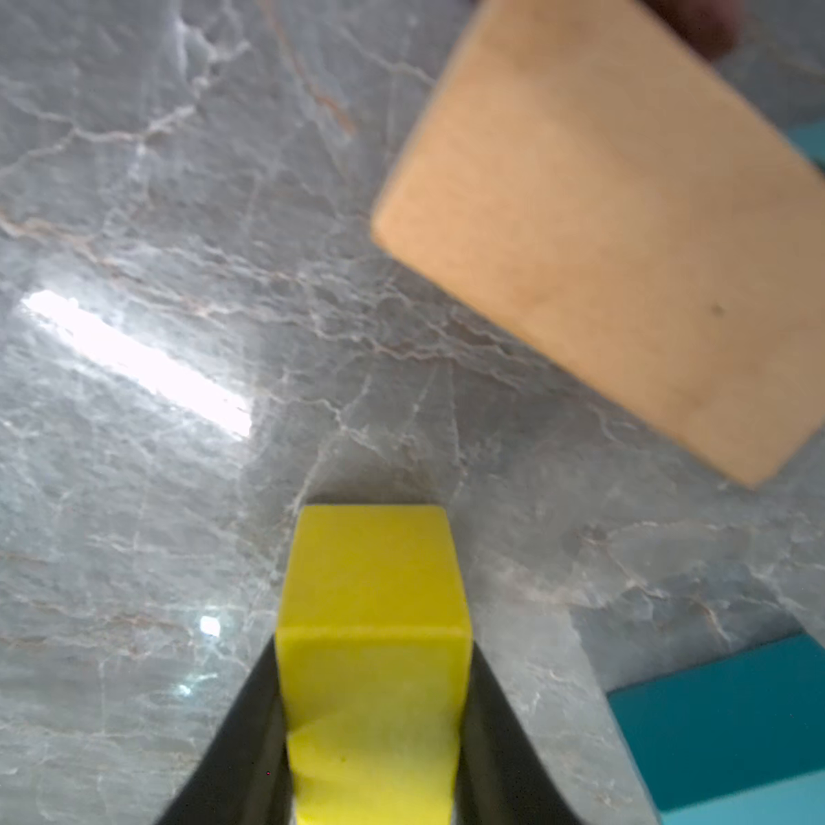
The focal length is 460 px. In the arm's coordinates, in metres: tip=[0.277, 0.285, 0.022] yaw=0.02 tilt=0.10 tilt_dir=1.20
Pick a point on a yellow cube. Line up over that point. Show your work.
Yellow cube: at (375, 637)
Spot straight below the gripper: (370, 665)
Gap right in the picture ≈ 0.001 m
Gap up in the picture ≈ 0.027 m
Picture right, in the arm's axes = (cos(yaw), sin(yaw)) = (cos(0.02), sin(0.02)) = (1.000, 0.020)
Picture up, in the arm's axes = (-sin(yaw), cos(yaw)) = (-0.020, 1.000)
Move = gap right × picture right + gap up × picture up = 0.001 × (1.000, 0.020) + 0.027 × (-0.020, 1.000) = (0.000, 0.027) m
New position = tip + move = (0.277, 0.285) + (0.000, 0.027) = (0.277, 0.312) m
Distance to move = √(0.000² + 0.027²) = 0.027 m
Lined up already (within 0.02 m)? 0.027 ≥ 0.02, so no
